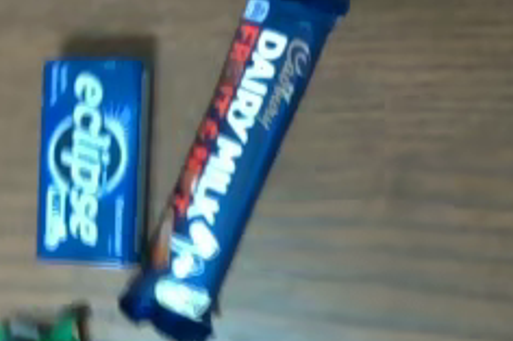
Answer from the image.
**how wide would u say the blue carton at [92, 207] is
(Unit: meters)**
Probably around 0.039 meters.

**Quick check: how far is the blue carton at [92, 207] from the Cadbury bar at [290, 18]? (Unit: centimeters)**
It's about 9.9 centimeters.

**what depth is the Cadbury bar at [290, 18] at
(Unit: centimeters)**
Its depth is about 25.2 centimeters.

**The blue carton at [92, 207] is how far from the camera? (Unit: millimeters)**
I'd estimate 262 millimeters.

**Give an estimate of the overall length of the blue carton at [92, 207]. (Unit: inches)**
Looks like 3.0 inches.

